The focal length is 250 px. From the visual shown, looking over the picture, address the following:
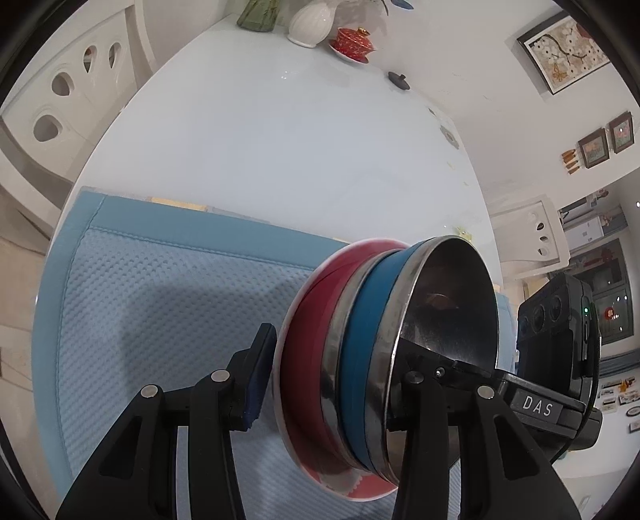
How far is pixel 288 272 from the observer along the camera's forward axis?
199 mm

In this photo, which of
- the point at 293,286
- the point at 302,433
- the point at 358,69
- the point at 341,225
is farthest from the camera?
the point at 358,69

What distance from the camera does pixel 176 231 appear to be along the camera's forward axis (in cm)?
16.4

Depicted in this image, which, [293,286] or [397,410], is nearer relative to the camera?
[397,410]

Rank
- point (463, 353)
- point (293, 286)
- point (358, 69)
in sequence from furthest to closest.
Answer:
point (358, 69) → point (293, 286) → point (463, 353)

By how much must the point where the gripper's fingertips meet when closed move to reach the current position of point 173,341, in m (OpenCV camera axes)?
(-0.099, 0.016, 0.013)

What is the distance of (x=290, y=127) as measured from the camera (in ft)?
0.944

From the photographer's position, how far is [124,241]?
0.474ft

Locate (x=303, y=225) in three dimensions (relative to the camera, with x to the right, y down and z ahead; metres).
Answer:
(-0.014, -0.044, 0.246)

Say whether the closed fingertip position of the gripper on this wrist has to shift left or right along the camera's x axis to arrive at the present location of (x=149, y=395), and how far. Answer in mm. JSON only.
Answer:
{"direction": "left", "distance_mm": 57}

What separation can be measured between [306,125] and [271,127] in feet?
0.179

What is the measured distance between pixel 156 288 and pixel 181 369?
0.195 ft

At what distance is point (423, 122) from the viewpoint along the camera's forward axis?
474 mm

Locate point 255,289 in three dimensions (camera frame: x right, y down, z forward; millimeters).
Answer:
(-47, 16, 181)

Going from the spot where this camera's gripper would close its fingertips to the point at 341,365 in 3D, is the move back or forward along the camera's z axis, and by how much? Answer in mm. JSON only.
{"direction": "back", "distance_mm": 45}

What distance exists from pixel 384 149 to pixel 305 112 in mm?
141

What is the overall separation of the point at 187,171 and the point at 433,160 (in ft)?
1.435

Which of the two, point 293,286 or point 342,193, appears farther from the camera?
point 342,193

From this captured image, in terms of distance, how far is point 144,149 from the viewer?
0.627 ft

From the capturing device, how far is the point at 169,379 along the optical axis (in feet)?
0.443

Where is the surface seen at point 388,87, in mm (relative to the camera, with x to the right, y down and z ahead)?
(174, -444, 466)

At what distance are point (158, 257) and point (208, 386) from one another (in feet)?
0.408

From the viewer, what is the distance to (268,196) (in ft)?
0.789

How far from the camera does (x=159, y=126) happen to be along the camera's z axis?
8.06 inches

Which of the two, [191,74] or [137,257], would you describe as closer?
[137,257]

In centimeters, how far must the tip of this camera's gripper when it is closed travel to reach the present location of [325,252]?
10.5

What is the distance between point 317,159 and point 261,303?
0.660 feet
